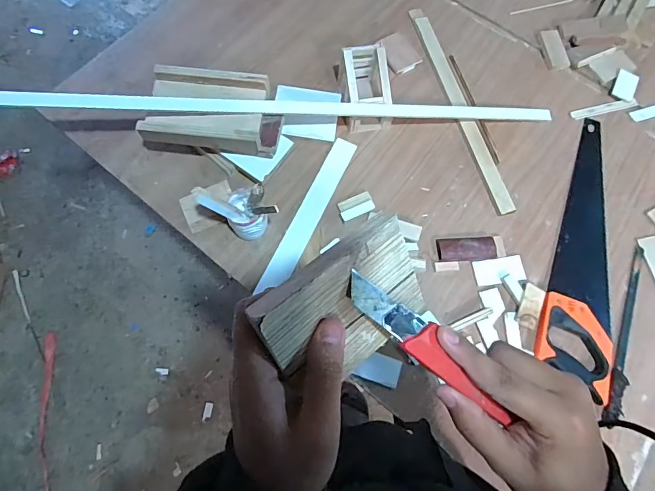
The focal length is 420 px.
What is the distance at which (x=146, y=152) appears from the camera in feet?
2.611

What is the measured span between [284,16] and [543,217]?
686 millimetres

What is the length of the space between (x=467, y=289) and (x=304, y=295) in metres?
0.560

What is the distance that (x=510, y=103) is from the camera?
0.845 meters

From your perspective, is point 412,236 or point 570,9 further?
point 570,9

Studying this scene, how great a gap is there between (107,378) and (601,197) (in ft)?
4.787

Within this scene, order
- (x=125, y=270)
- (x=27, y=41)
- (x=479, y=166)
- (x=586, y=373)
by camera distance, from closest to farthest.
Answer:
(x=586, y=373) < (x=479, y=166) < (x=125, y=270) < (x=27, y=41)

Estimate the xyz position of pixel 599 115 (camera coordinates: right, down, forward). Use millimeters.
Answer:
(556, -268, 843)

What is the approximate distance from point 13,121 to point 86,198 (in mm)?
426

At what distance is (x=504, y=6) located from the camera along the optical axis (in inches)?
37.11

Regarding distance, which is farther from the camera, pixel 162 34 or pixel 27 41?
pixel 27 41

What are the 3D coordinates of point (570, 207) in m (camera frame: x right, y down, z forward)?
(0.454, -0.075, 0.789)

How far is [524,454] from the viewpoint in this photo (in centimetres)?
27.7

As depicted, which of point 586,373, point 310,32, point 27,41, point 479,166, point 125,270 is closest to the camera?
point 586,373

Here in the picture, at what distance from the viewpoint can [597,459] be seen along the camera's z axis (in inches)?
11.02

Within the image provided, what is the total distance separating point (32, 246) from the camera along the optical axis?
1.486 m

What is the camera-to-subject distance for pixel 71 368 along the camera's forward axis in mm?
1385

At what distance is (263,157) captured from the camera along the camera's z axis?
0.730 meters

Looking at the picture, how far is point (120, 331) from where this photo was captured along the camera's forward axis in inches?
56.19

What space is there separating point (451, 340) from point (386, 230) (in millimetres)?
79

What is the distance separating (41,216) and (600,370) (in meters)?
1.715

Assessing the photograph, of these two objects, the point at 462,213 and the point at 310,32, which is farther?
the point at 310,32

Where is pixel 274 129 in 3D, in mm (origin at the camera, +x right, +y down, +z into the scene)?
(-91, -204, 715)
